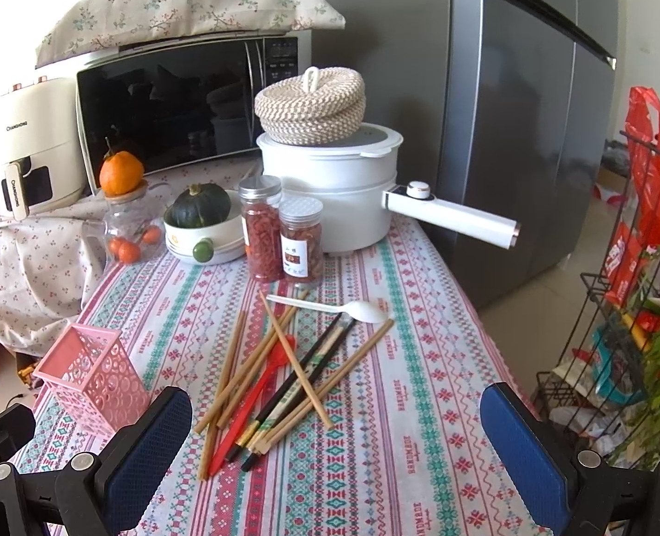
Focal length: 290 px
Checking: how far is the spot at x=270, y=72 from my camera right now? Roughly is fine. Approx. 61cm
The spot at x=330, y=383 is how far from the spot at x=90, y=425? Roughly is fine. Approx. 26cm
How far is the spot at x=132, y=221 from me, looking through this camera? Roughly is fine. Approx. 53cm
